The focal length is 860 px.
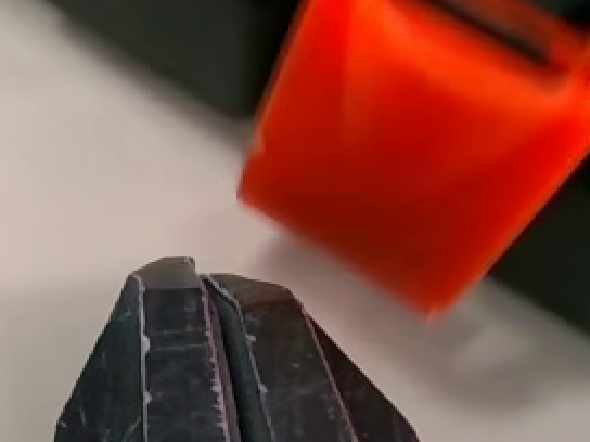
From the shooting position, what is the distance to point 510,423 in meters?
0.106

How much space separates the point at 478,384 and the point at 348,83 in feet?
0.142

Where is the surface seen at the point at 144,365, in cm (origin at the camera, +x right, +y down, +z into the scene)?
(-1.2, 1.2, 7.0)

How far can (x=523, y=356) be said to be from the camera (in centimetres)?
11.2

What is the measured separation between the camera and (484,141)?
0.272ft

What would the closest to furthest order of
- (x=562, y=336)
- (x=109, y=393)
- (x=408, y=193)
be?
(x=109, y=393), (x=408, y=193), (x=562, y=336)

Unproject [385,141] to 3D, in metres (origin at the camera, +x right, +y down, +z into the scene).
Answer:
(0.008, -0.008, 0.087)

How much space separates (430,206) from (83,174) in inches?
1.98

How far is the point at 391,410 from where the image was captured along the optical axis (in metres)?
0.072

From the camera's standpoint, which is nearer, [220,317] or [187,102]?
[220,317]

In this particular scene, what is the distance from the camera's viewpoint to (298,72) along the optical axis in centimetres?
8.7

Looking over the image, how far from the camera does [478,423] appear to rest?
0.105 m

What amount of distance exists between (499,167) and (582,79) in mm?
10

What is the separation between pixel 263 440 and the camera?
0.065 m

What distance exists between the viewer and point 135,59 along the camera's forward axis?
0.421 feet

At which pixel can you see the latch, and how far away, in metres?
(432, 113), 0.083 metres

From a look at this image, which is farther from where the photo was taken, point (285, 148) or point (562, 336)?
point (562, 336)

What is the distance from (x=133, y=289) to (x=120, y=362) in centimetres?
1.4
